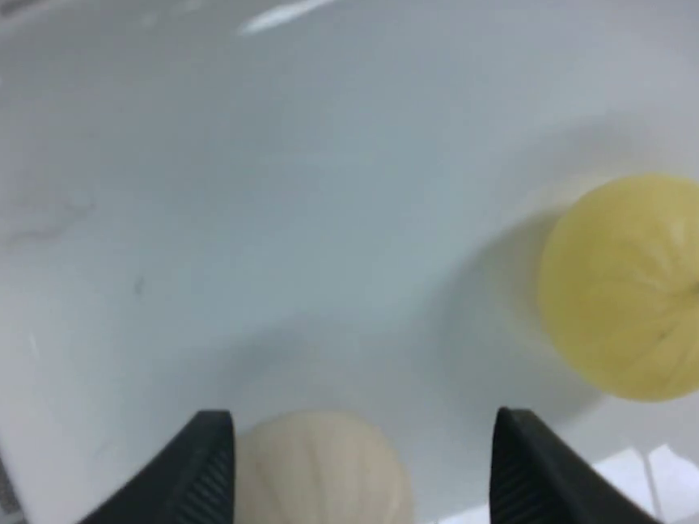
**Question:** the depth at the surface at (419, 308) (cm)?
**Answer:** 19.1 centimeters.

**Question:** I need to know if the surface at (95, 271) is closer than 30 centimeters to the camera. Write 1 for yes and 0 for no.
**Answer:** 1

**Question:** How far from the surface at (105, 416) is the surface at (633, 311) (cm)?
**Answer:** 12.6 centimeters.

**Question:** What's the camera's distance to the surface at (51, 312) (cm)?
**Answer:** 17.3 centimeters.

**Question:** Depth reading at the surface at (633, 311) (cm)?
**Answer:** 15.7 centimeters.

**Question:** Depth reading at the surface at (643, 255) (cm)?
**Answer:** 15.7 centimeters.

